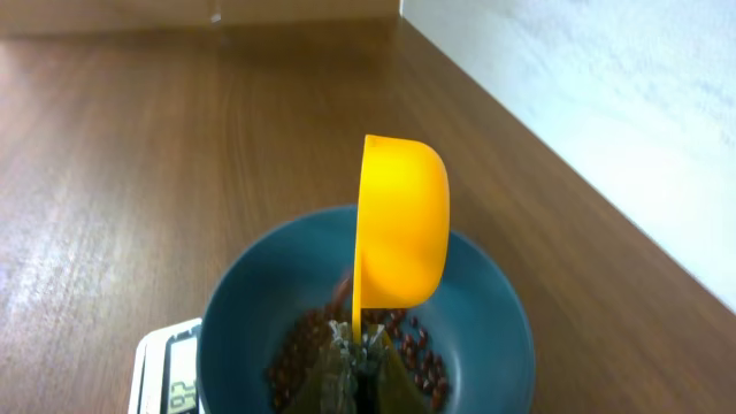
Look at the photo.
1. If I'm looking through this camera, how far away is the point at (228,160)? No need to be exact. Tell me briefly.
The point at (228,160) appears at a camera distance of 0.46 m.
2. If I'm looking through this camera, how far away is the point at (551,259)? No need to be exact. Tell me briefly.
The point at (551,259) appears at a camera distance of 0.36 m.
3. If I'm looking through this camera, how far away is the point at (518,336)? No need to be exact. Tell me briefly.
The point at (518,336) appears at a camera distance of 0.19 m.
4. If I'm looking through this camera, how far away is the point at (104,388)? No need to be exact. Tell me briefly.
The point at (104,388) appears at a camera distance of 0.26 m.
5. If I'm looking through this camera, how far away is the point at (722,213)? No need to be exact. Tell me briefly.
The point at (722,213) appears at a camera distance of 0.32 m.
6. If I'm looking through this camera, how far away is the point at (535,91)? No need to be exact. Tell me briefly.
The point at (535,91) appears at a camera distance of 0.52 m.
